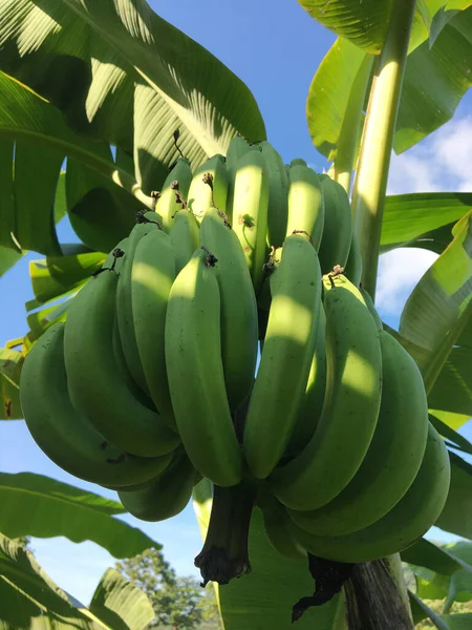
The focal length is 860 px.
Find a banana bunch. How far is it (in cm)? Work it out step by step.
Position in the image: (243, 371)
Endpoints: (127, 235), (394, 550)
Apparent size = √((394 − 127)² + (550 − 235)²) = 413 px
True size ≈ 31.3 cm
Distance from the camera = focal length × true size ÷ apparent size = 860 × 31.3 ÷ 413 = 65.2 cm
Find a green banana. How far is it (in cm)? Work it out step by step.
Position in the image: (283, 356)
Endpoints: (260, 478), (304, 236)
Apparent size = √((304 − 260)² + (478 − 236)²) = 246 px
True size ≈ 17.7 cm
Distance from the camera = focal length × true size ÷ apparent size = 860 × 17.7 ÷ 246 = 61.9 cm
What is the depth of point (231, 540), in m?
0.645
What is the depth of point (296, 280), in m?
0.644
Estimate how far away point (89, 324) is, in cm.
65.7
